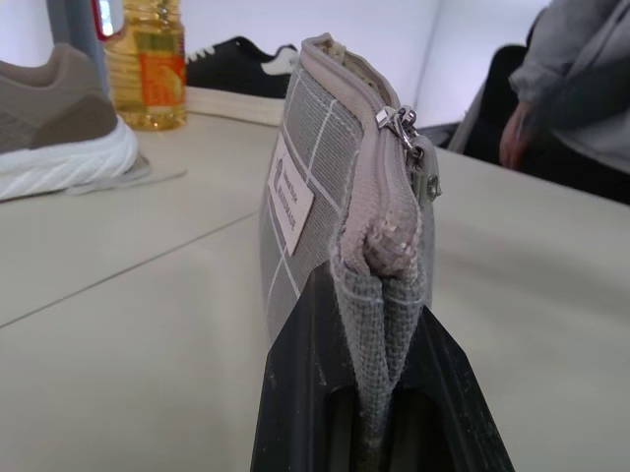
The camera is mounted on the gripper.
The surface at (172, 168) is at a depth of 40.6 centimetres.
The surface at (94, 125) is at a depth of 33.3 centimetres.
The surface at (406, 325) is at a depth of 6.2 centimetres.
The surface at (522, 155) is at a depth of 86.0 centimetres.
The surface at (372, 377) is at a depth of 5.8 centimetres.
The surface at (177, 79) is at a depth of 48.9 centimetres.
